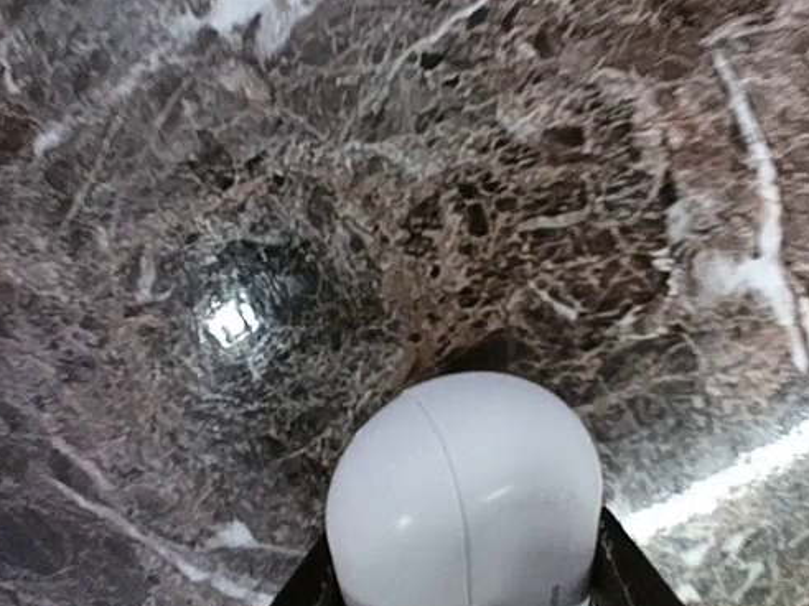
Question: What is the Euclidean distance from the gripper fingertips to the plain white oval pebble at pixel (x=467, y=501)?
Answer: 1.5 in in a straight line.

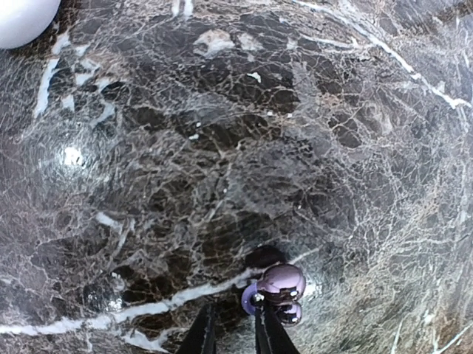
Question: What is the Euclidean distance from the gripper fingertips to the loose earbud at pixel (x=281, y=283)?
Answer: 0.9 in in a straight line.

